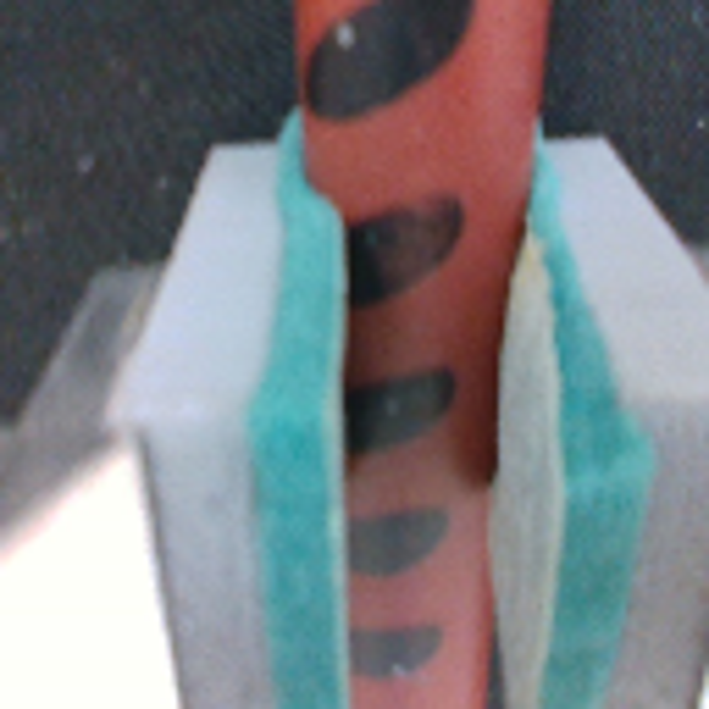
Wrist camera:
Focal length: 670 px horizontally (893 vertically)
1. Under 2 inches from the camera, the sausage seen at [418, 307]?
no
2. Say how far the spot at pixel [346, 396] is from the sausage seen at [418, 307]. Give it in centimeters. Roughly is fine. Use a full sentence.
The distance separating the spot at pixel [346, 396] and the sausage seen at [418, 307] is roughly 1 centimeter.
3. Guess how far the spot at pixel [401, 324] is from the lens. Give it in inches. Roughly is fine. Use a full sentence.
The spot at pixel [401, 324] appears at a camera distance of 3 inches.
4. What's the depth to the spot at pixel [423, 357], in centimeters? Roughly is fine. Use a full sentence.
The z-distance from the camera to the spot at pixel [423, 357] is 8 centimeters.
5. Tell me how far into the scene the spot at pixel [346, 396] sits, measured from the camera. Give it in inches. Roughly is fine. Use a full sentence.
The spot at pixel [346, 396] lies at roughly 3 inches from the camera.
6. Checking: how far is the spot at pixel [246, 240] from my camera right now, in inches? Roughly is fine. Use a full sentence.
The spot at pixel [246, 240] has a depth from the camera of 3 inches.
